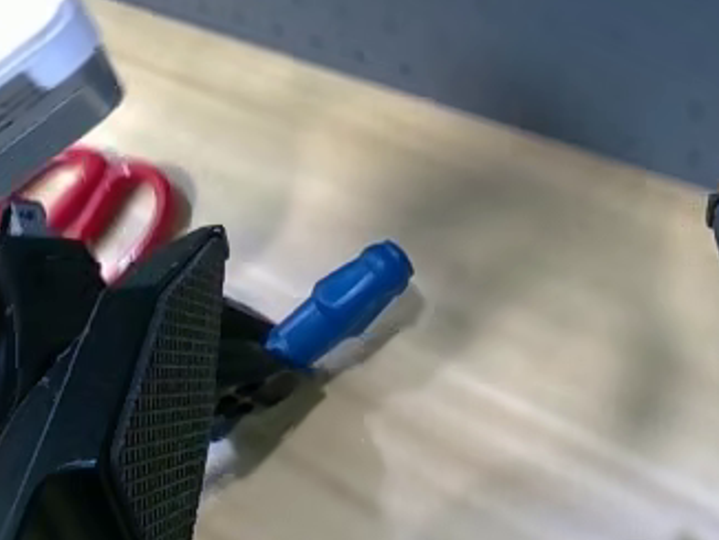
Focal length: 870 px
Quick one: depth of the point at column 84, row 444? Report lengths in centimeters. The depth is 9.5 centimeters.
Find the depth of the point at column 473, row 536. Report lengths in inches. That's 10.8 inches.
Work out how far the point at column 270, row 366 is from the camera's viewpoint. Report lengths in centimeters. 29.1 centimeters.
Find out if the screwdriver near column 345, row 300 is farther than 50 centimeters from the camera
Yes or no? no
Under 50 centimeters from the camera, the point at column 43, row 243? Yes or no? yes
